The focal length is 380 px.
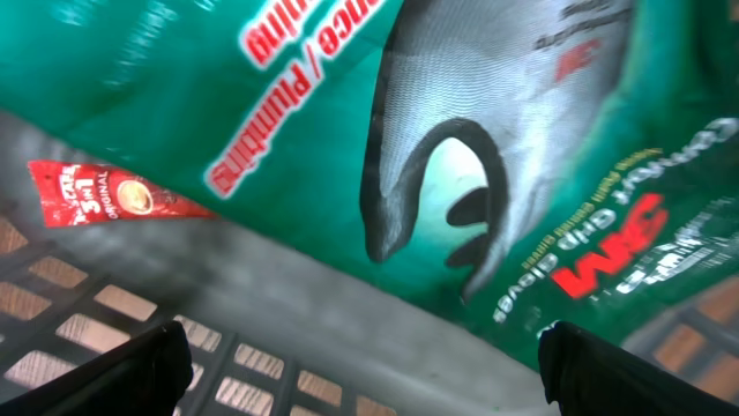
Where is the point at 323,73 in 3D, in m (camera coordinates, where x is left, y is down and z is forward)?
(0.010, -0.028, 0.078)

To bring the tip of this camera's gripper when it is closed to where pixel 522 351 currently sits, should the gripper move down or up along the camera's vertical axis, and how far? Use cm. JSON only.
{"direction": "down", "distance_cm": 4.0}

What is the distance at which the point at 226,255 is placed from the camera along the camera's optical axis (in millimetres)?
203

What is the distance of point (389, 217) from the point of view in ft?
0.337

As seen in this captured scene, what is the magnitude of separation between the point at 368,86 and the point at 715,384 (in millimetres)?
227

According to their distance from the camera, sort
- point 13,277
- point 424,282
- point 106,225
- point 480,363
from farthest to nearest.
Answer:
1. point 480,363
2. point 106,225
3. point 13,277
4. point 424,282

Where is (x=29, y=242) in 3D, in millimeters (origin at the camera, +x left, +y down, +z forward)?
(167, 16, 181)

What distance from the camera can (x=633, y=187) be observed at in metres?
0.145

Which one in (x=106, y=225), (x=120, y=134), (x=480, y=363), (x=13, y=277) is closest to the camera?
(x=120, y=134)

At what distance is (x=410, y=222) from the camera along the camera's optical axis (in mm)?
107

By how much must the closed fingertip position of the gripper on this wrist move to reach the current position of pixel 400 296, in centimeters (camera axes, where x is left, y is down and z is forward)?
(-1.1, -0.4, 3.0)

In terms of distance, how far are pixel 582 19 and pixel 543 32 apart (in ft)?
0.038

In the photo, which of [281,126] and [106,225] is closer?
[281,126]

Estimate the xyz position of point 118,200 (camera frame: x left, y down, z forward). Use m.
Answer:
(0.123, -0.004, 0.181)

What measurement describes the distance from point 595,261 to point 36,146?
0.269 meters

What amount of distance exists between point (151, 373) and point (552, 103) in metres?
0.121

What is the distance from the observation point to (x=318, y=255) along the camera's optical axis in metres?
0.102

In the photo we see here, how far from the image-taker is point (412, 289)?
126 mm

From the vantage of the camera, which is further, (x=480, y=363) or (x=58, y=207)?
(x=480, y=363)

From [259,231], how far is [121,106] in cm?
3.9

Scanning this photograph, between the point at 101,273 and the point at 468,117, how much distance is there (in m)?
0.196

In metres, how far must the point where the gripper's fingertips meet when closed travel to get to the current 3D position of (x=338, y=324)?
0.127

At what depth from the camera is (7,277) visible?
164mm

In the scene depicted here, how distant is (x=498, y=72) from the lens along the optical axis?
0.304ft

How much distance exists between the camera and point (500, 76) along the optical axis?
9.3cm

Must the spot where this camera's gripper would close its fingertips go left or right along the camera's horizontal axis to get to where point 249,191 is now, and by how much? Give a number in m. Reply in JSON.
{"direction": "left", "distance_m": 0.027}

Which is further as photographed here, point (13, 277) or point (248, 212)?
point (13, 277)
